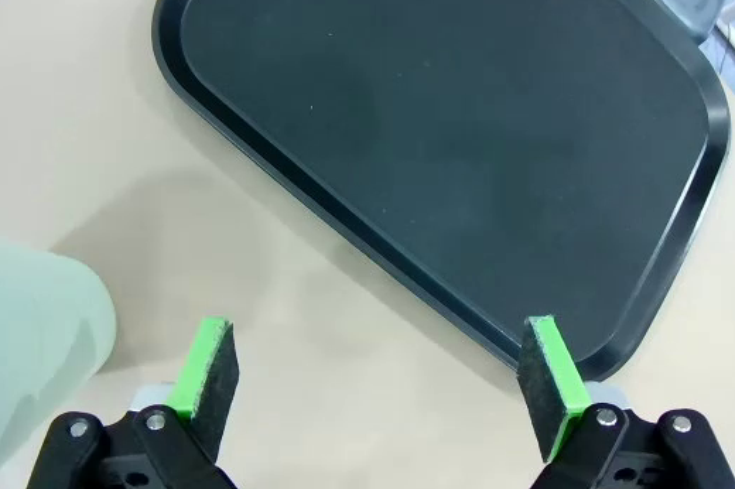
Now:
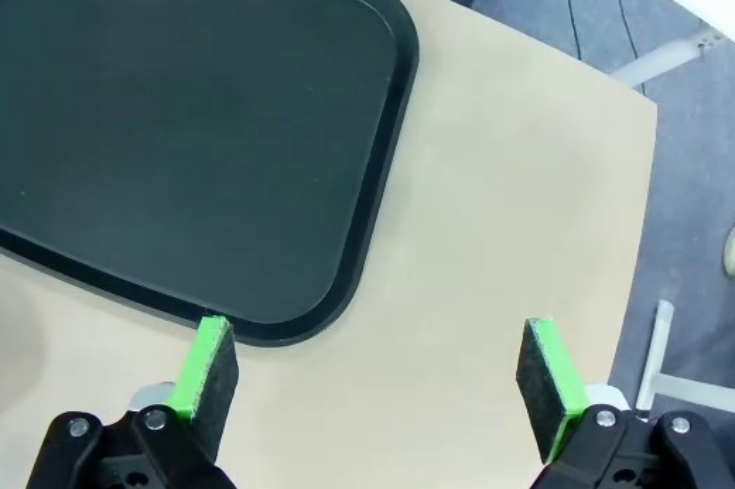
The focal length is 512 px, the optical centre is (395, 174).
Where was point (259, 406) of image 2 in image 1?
[487, 443]
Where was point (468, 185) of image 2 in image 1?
[725, 281]
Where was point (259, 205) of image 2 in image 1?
[575, 232]
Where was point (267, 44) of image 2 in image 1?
[618, 75]
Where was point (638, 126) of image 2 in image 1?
out of view
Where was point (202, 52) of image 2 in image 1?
[560, 52]
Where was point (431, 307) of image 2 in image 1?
[666, 385]
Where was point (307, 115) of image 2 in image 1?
[636, 160]
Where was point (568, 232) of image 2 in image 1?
out of view
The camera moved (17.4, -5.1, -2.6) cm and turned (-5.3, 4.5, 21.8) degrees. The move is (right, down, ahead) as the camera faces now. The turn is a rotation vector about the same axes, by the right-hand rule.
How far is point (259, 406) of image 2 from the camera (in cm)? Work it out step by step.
Same point in image 1: (487, 443)
Lens distortion: too large to triangulate
Depth by eye ≈ 31.1 cm
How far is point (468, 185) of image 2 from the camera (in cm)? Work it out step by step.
Same point in image 1: (725, 281)
Lens distortion: too large to triangulate
Depth by eye ≈ 36.6 cm
